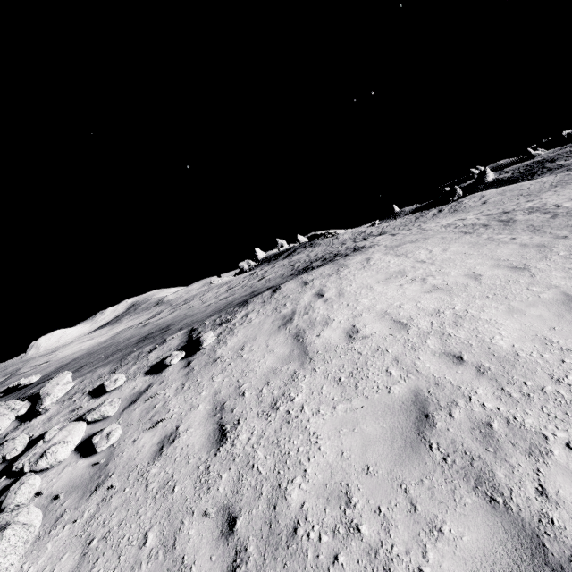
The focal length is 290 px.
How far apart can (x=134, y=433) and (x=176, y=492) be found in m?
1.95

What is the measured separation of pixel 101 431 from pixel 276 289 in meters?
6.28

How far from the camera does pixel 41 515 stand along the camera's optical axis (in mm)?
4355

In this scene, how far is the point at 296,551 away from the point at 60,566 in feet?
10.2

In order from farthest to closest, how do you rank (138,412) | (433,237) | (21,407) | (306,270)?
(306,270) > (433,237) > (21,407) > (138,412)

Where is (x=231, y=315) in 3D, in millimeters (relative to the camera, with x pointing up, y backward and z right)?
(-958, -9148, -1758)

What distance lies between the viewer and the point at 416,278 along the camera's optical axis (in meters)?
8.51

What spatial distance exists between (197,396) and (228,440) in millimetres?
1568

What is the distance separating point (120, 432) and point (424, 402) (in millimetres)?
5318

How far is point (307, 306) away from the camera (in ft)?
26.8

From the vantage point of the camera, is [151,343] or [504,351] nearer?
[504,351]

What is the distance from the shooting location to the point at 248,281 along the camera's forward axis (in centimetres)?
2502

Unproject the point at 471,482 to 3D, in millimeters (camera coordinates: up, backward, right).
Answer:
(-2118, -3088, 2002)

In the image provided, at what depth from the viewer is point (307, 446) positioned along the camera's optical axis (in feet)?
13.3

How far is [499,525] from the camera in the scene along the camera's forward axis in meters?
2.70

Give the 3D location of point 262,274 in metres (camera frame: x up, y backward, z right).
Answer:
(1.02, -26.12, -2.16)

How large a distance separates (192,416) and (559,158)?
66.3m

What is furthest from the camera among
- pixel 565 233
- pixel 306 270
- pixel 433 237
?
pixel 306 270

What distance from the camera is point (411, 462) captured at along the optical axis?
136 inches

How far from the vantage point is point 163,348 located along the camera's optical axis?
27.7 feet

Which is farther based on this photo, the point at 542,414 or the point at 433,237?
the point at 433,237

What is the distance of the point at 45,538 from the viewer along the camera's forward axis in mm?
4004

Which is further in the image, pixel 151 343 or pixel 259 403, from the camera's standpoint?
pixel 151 343
